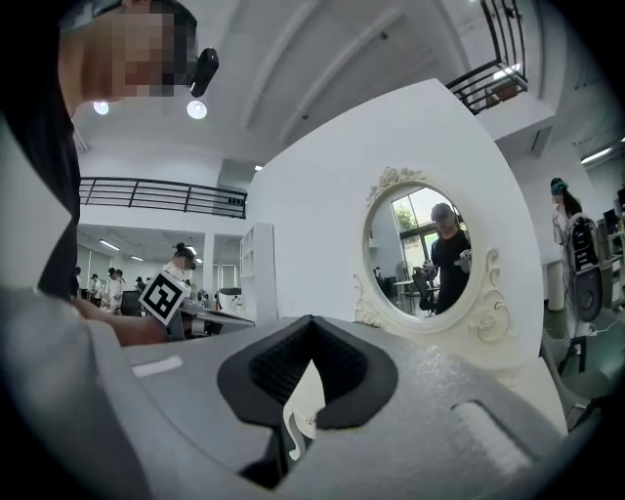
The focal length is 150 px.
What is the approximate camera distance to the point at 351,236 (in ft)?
2.56

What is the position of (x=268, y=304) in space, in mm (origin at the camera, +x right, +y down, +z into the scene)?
(-508, 665, 1573)

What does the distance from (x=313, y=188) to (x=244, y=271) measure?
1.67m

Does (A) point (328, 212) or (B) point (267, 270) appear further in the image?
(B) point (267, 270)

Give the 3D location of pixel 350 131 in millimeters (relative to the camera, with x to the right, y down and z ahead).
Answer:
(246, -756, 819)

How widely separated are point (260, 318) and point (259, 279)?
0.44m

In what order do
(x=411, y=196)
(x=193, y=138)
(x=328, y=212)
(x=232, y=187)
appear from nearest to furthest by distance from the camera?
(x=411, y=196)
(x=328, y=212)
(x=193, y=138)
(x=232, y=187)

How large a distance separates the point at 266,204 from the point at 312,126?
3.83 meters

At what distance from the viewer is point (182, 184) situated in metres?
2.90

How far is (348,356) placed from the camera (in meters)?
0.07

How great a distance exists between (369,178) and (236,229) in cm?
347.8

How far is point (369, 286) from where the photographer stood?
65.9cm

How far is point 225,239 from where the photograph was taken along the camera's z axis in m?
3.54

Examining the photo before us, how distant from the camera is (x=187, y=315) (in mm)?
177

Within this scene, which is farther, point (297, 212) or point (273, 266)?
point (273, 266)

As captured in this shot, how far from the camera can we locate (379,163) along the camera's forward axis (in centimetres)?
64.2

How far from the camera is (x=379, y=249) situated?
656 mm
